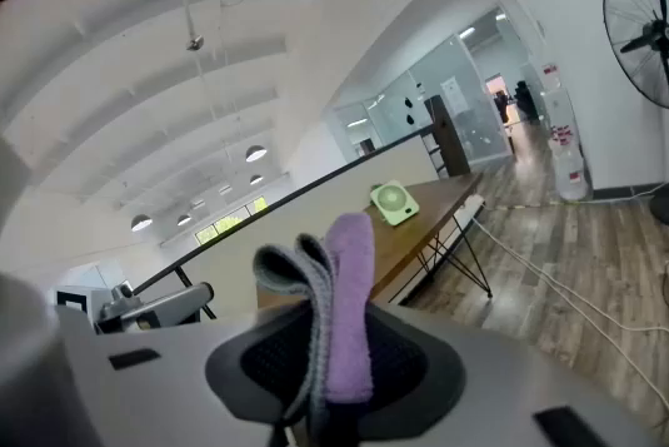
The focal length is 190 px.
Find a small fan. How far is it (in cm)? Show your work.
Pixel: (393, 202)
Edge pixels: (380, 210), (408, 193)
Span in the image = sqrt((408 - 380)^2 + (210 - 193)^2) = 33 px
Real span ≈ 12.7 cm
Depth = focal length * real span / span in the image = 190 * 12.7 / 33 = 73.1 cm
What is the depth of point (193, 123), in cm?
318.0
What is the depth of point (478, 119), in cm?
285.9
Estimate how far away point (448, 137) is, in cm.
172.8
